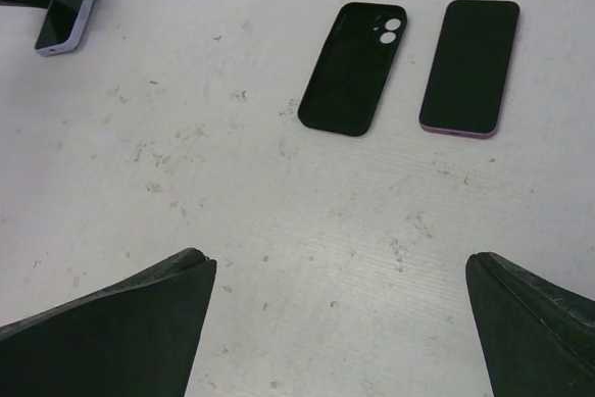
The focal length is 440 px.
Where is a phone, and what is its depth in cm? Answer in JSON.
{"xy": [459, 111], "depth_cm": 40.3}
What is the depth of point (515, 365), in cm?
10.9
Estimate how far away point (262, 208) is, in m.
0.427
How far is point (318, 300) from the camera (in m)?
0.383
